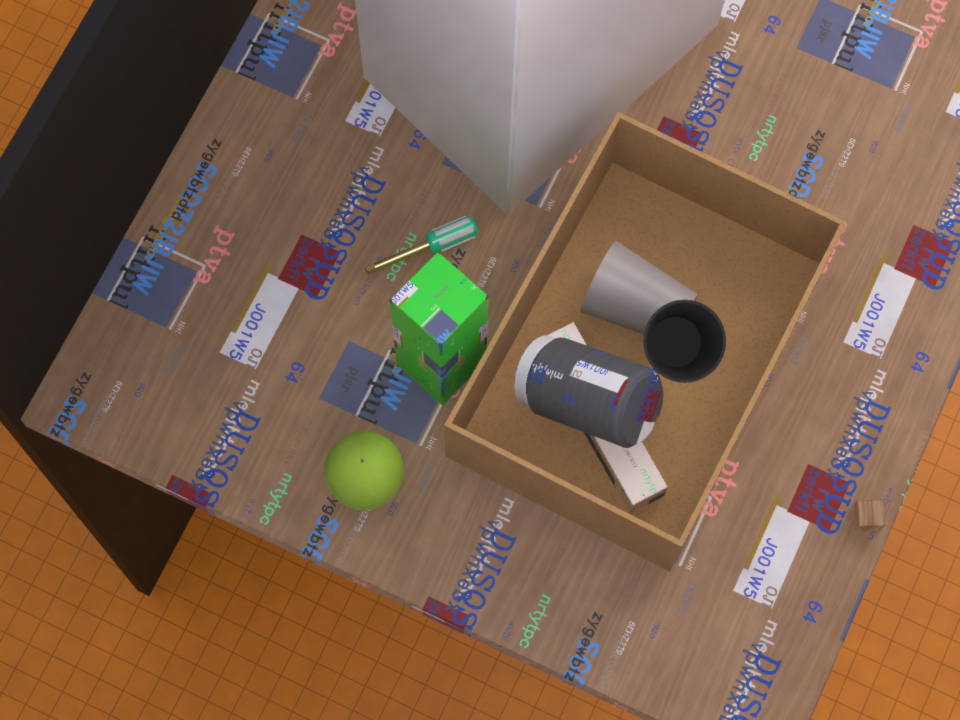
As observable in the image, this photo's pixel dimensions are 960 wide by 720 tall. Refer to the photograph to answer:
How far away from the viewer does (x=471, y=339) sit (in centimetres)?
200.5

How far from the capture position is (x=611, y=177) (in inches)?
86.29

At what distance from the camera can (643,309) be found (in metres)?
2.073

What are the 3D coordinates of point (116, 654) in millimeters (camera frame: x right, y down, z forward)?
(-533, 432, 2970)

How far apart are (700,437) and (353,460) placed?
1.200 feet

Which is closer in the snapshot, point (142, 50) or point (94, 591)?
point (142, 50)

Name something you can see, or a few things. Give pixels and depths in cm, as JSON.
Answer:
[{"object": "jar", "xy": [589, 390], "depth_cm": 197.0}]

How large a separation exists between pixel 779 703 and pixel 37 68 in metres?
1.784

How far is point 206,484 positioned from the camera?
6.855 feet

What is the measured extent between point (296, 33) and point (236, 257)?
10.66 inches

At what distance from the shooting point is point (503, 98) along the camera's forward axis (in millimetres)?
1920

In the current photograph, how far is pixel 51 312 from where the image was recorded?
205.7cm

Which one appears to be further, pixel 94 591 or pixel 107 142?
pixel 94 591

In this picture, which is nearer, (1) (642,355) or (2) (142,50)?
(2) (142,50)

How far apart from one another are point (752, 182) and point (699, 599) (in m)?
0.428

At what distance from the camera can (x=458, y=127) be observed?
2.093 m

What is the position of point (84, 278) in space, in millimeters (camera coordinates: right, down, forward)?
(-412, -85, 2108)

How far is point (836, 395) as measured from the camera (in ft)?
6.965
